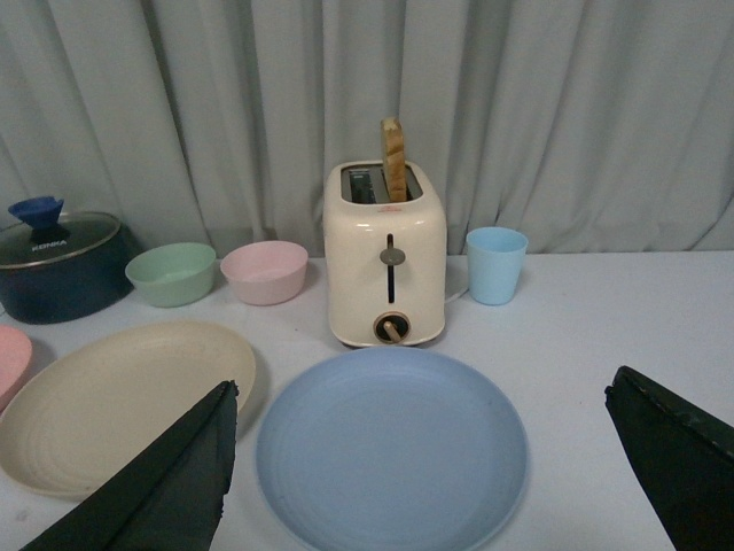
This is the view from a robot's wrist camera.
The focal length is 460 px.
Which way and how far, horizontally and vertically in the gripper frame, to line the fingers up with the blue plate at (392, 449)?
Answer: Right 1.3 centimetres, down 25.7 centimetres.
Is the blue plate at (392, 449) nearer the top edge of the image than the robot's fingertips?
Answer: No.
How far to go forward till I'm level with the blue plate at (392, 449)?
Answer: ~19.5 centimetres.
